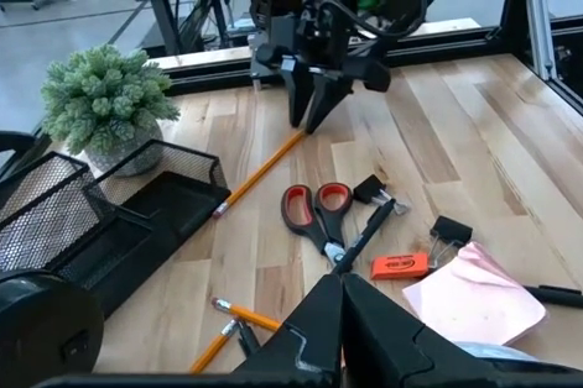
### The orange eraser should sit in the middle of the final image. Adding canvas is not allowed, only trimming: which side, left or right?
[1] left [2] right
1

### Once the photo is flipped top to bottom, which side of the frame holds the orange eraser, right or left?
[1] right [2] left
1

